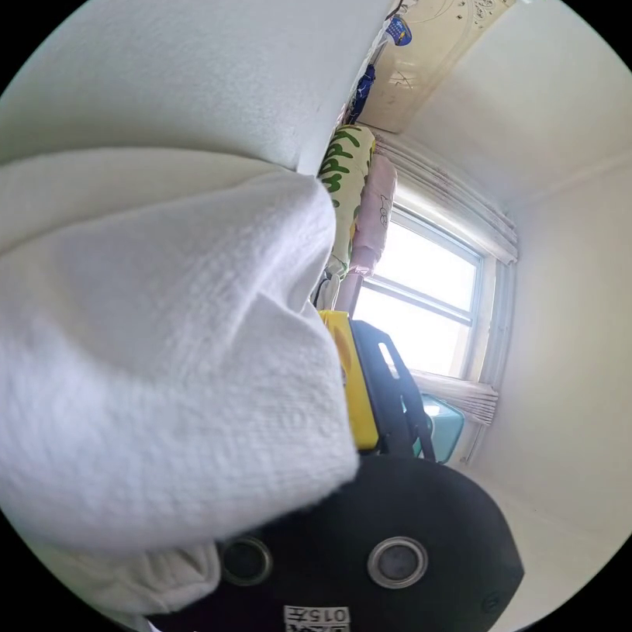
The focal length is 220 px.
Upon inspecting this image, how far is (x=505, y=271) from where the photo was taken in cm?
266.1

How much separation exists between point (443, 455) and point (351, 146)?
2.914 metres

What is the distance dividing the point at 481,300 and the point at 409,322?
143.4 cm

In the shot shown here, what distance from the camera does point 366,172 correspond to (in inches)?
56.55

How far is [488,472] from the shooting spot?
6.777 ft

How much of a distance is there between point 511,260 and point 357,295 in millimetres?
2693

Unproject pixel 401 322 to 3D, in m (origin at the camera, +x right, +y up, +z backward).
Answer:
(1.096, -0.083, -2.679)

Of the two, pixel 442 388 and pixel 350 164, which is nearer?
pixel 350 164

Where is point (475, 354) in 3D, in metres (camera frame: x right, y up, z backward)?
(2.418, -0.610, -2.757)

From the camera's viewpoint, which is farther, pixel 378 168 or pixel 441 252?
pixel 441 252

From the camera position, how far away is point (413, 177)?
2.183 metres

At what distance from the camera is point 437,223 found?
8.635 feet

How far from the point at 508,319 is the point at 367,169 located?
9.774ft

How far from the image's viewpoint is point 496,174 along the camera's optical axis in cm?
213.4

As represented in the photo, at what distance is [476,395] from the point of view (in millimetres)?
2270

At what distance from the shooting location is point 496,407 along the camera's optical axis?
2.361 meters

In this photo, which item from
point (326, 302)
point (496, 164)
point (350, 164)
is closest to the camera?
point (326, 302)

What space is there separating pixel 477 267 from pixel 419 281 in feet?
4.227

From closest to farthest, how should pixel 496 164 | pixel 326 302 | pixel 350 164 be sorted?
pixel 326 302, pixel 350 164, pixel 496 164

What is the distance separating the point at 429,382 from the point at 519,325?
5.976 ft

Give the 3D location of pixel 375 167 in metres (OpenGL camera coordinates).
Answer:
(0.493, 1.254, -1.544)

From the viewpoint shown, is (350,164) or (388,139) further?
(388,139)

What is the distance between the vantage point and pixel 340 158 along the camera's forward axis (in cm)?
129.5
